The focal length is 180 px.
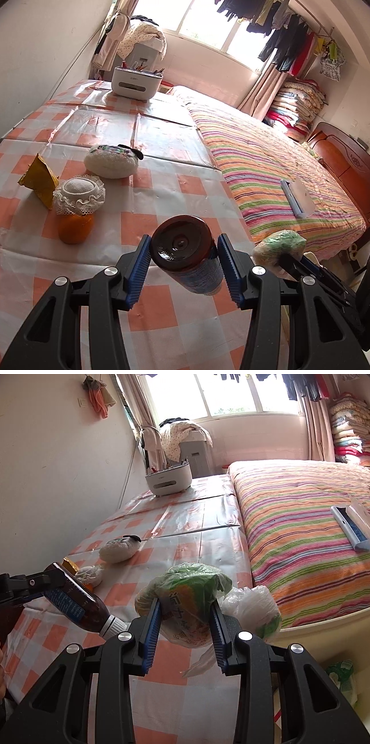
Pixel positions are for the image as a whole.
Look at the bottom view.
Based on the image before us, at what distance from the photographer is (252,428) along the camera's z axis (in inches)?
73.26

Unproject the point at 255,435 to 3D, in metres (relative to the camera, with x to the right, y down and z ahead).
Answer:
(1.013, -1.785, 1.912)

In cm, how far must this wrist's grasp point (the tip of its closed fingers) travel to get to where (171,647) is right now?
8.9

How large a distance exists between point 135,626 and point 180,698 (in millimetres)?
113

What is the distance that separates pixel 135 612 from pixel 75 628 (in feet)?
0.397

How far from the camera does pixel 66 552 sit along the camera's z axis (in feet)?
2.332

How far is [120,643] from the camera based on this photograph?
71mm

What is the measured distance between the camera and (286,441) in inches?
72.08

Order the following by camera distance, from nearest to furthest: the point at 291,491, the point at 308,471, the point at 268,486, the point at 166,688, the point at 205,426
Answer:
the point at 166,688 < the point at 291,491 < the point at 268,486 < the point at 308,471 < the point at 205,426

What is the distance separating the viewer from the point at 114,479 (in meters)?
1.077

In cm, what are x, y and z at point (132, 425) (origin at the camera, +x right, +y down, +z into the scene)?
(-50.0, -127.4, 125.7)

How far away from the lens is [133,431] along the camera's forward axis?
1.294 meters

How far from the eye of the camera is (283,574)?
0.799ft

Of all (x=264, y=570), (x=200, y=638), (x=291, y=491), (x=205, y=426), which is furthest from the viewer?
(x=205, y=426)

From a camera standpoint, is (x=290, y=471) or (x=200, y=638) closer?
(x=200, y=638)

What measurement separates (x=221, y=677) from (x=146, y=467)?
5.807ft

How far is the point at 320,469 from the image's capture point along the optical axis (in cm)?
69.9

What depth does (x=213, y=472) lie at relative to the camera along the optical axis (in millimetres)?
2044

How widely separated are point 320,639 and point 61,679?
0.236m

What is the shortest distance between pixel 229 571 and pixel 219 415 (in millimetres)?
2642

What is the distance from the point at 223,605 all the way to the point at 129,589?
0.724 ft

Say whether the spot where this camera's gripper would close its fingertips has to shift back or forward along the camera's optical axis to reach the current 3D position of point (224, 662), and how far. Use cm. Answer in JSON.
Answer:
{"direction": "back", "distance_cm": 6.3}

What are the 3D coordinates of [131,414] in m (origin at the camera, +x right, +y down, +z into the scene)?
(-0.506, -1.373, 1.175)

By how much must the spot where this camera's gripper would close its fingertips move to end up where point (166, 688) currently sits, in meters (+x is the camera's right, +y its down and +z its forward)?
(-0.019, 0.096, 0.016)

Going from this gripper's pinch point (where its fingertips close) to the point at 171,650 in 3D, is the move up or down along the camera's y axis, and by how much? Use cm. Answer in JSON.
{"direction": "down", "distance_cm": 6.8}

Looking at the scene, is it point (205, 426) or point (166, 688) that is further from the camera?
point (205, 426)
